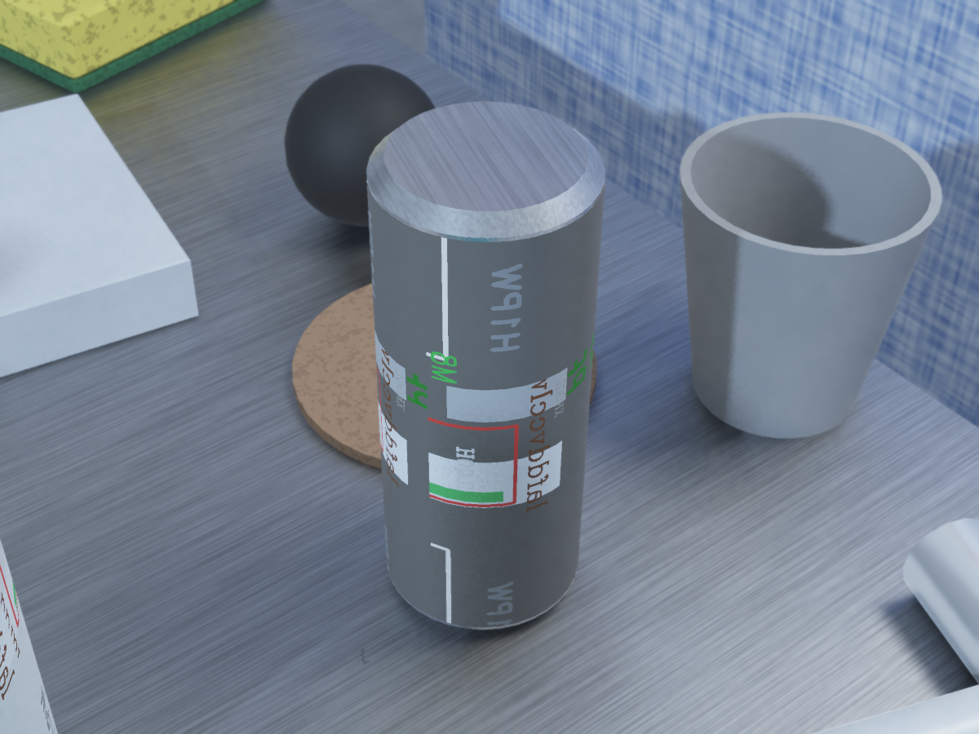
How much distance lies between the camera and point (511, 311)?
1.065 feet

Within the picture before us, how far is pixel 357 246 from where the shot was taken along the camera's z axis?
53.0 centimetres

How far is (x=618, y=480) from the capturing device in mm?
441

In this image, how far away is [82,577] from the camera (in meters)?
0.41

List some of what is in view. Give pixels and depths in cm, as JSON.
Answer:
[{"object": "can", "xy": [484, 355], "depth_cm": 33.2}, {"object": "ball", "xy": [346, 134], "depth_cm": 50.0}]

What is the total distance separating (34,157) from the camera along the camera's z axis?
1.732 ft

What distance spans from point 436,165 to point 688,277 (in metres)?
0.14

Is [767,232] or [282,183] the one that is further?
[282,183]

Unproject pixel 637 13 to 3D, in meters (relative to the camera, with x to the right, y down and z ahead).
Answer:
(0.079, -0.188, 0.792)

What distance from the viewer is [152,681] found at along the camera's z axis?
15.12 inches

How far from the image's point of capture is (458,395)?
34.0cm

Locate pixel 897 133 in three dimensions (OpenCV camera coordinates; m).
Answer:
(0.185, -0.106, 0.679)

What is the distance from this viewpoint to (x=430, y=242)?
31.5 cm

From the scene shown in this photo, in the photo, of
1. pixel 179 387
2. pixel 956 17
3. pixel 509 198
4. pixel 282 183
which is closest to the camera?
pixel 509 198

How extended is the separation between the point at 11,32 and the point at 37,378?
8.14 inches

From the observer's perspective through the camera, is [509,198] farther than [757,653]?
No

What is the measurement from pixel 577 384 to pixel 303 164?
192 mm

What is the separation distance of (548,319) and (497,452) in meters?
0.04
